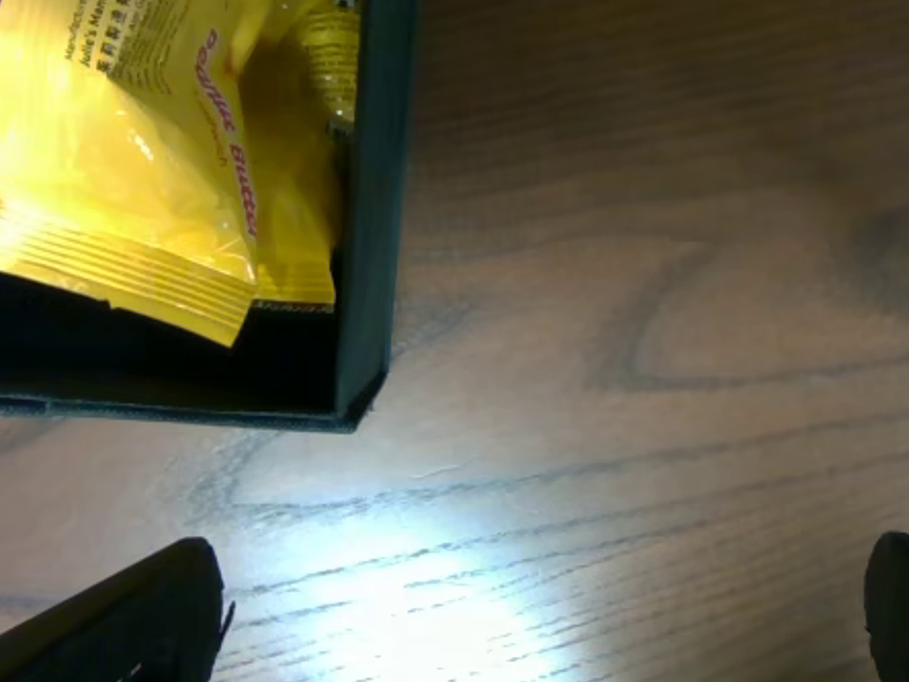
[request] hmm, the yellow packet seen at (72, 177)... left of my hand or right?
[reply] left
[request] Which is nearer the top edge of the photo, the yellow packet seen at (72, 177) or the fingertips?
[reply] the yellow packet seen at (72, 177)
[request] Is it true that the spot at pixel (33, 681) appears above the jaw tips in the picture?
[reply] no
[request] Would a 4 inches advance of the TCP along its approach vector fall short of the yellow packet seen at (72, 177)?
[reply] no
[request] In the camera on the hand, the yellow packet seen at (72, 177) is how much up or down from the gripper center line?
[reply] 2.0 inches up
